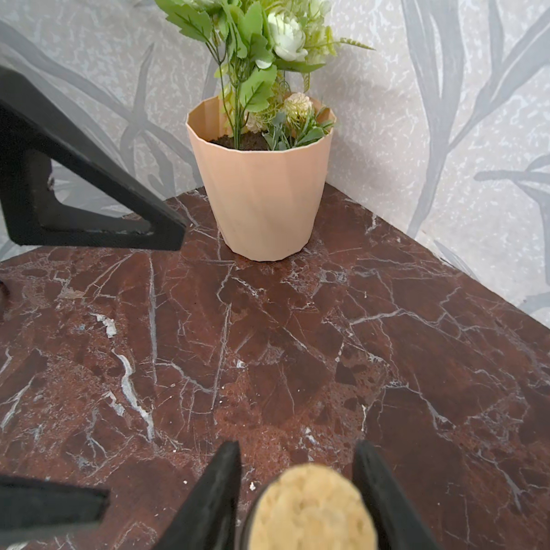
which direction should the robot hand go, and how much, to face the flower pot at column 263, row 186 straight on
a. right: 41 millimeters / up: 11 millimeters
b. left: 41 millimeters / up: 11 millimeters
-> b
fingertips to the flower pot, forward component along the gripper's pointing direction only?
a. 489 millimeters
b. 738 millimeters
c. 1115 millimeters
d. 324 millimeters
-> d
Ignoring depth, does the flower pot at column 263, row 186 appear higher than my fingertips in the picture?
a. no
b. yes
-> b
